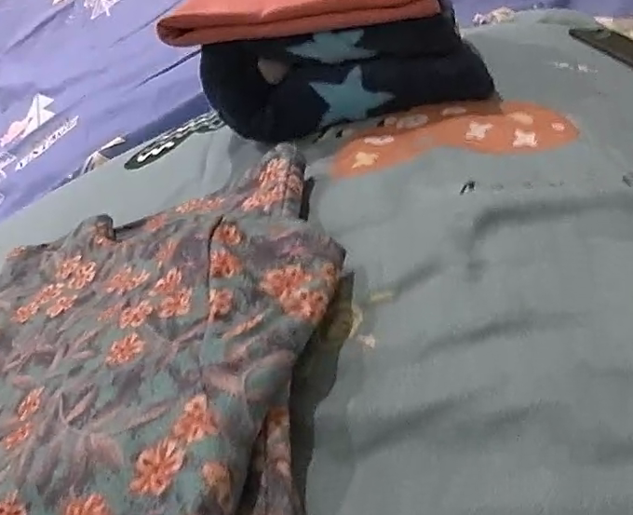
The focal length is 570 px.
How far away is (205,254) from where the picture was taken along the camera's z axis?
0.848 ft

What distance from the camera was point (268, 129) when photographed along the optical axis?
406 mm

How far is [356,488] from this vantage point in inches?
6.31

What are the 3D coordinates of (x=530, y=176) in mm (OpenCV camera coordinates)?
(105, -45, 272)

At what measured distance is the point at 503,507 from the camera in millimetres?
141

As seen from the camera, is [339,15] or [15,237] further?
[15,237]

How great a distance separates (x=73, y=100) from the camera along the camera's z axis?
1004 millimetres

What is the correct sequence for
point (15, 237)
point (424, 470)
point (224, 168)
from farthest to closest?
point (15, 237) → point (224, 168) → point (424, 470)

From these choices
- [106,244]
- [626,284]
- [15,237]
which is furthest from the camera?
[15,237]

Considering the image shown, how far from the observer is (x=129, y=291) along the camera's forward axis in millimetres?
274

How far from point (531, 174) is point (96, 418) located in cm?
22.6

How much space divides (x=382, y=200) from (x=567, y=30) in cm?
45.5

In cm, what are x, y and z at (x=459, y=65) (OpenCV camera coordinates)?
(9.9, -13.7, 37.6)

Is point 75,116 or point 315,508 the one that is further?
point 75,116

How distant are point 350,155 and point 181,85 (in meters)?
0.57

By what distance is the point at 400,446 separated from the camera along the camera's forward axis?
16.8 centimetres

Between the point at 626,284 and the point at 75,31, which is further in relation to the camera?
the point at 75,31

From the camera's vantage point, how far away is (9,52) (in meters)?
1.15

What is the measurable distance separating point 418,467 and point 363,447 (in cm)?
2.0

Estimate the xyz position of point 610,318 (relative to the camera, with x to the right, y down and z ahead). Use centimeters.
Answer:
(10.3, 1.4, 18.4)

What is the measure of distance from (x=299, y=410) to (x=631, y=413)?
0.365 ft

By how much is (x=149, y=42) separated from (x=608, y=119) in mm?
847

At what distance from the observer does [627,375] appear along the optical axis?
16.2 cm
